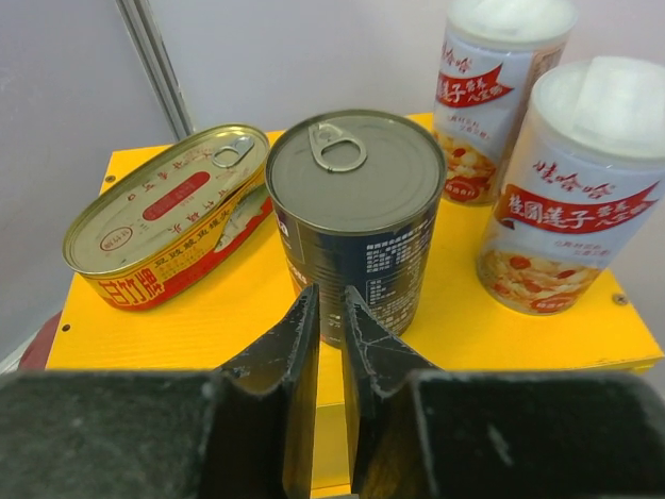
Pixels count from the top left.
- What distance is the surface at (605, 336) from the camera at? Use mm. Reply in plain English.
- The estimated depth of the surface at (605, 336) from the camera is 230 millimeters.
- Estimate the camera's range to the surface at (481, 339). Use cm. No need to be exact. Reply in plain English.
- Looking through the camera, the surface at (481, 339) is about 23 centimeters away.
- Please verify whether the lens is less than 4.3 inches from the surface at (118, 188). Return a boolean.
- false
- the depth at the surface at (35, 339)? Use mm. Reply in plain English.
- Along the camera's viewing axis, the surface at (35, 339) is 578 millimeters out.
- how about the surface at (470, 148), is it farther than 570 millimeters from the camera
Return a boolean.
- false
